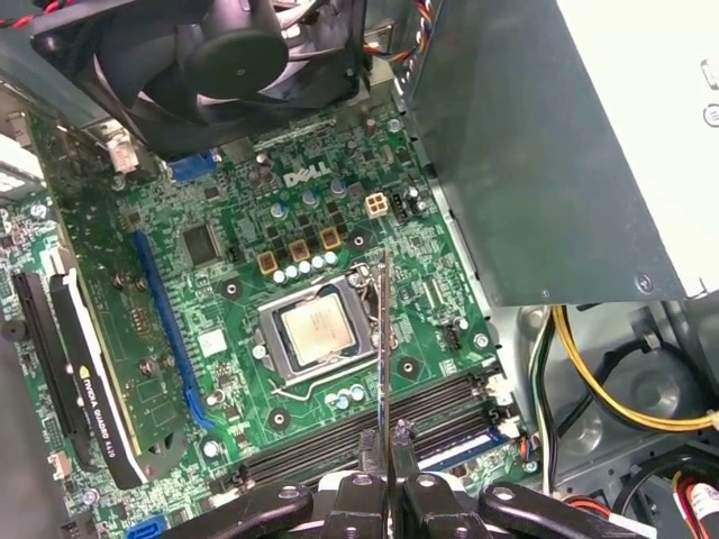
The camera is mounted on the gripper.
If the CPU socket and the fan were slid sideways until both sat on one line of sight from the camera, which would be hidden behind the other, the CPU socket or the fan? The CPU socket.
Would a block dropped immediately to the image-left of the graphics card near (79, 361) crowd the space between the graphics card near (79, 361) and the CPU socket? No.
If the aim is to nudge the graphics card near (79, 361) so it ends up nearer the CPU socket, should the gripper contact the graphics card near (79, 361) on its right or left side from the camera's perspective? Left.
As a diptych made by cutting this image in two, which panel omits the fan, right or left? Right.
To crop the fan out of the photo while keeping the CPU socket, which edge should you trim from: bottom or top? Top.
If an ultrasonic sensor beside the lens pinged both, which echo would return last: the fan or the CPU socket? The CPU socket.
